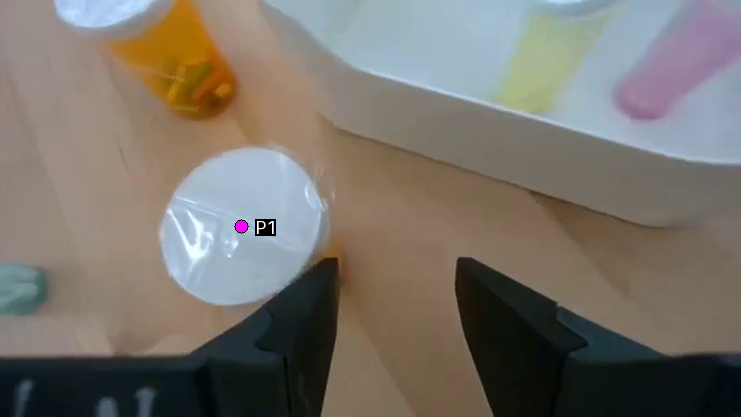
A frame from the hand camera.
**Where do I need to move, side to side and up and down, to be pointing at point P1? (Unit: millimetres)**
left 45, up 16

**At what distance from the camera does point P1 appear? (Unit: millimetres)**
101

